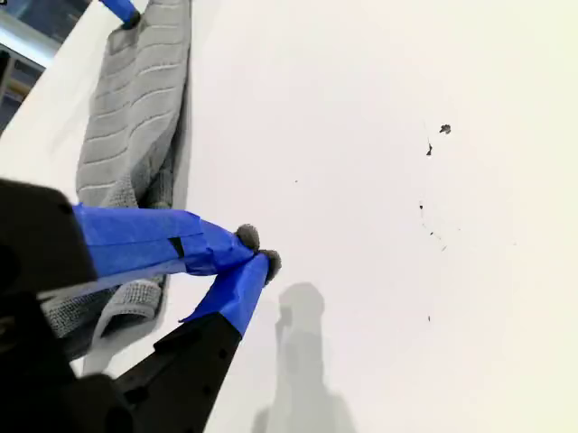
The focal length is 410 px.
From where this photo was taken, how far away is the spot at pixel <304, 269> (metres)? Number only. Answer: 0.152
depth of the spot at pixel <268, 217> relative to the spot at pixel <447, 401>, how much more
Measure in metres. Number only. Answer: 0.062
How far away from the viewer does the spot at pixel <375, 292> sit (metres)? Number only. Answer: 0.133
